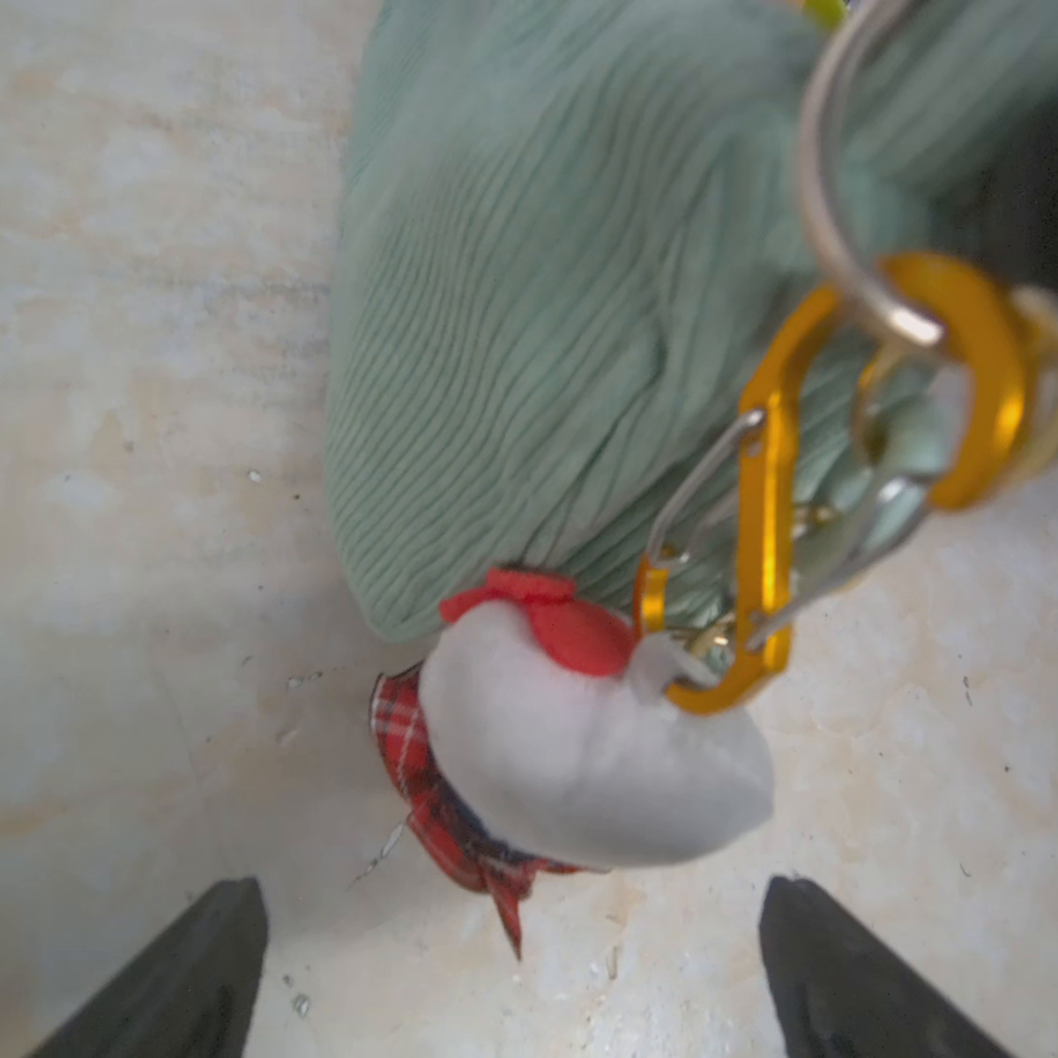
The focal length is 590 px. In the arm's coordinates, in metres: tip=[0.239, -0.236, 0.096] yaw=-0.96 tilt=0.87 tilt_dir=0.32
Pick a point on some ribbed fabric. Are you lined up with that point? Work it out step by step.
Ribbed fabric: pixel (573, 266)
Going straight down, the gripper lands at: (402, 851)
Offset right in the image ~ -0.005 m (measured in the arm's xy plane; from this camera angle, the point appears right of the landing spot)
Offset up in the image ~ 0.077 m
Image right, in the arm's axes = (cos(yaw), sin(yaw)) = (cos(-0.96), sin(-0.96)) = (0.574, -0.819)
Image up, in the arm's axes = (-sin(yaw), cos(yaw)) = (0.819, 0.574)
Move = offset right * image right + offset up * image up = -0.005 * (0.574, -0.819) + 0.077 * (0.819, 0.574) = (0.060, 0.048) m
New position = tip + move = (0.239, -0.236) + (0.060, 0.048) = (0.299, -0.188) m
Length of the move = sqrt(0.060**2 + 0.048**2) = 0.077 m
Lined up (within 0.02 m)? 0.077 >= 0.02, so no
